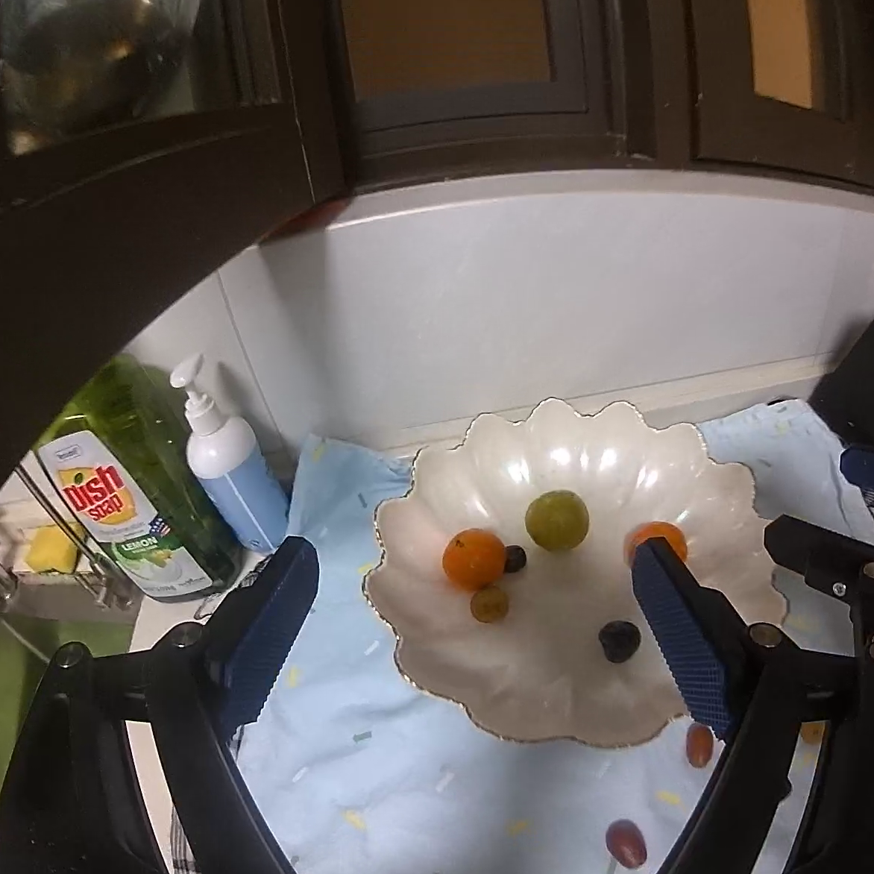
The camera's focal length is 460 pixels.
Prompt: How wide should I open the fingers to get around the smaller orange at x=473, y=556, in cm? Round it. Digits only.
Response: 4

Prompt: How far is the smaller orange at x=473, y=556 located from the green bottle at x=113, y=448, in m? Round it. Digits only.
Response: 0.26

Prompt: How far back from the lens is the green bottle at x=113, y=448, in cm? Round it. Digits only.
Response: 24

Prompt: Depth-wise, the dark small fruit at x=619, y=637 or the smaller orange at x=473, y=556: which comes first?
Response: dark small fruit

